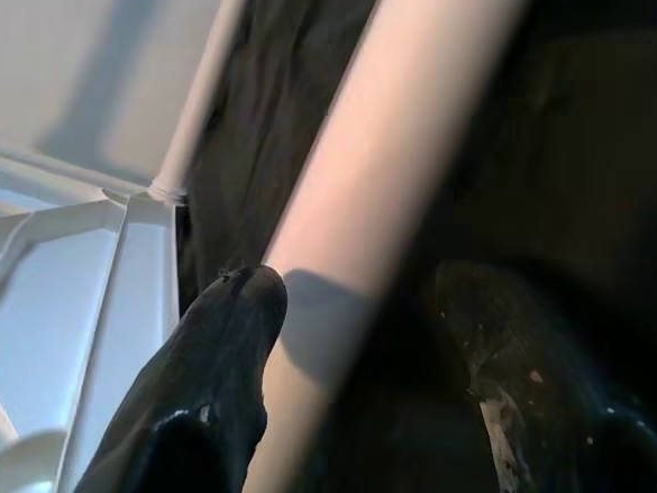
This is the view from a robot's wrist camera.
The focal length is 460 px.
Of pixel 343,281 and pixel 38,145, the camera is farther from pixel 38,145.
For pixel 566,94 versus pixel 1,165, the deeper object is pixel 1,165.
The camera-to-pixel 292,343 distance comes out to eleven centimetres.
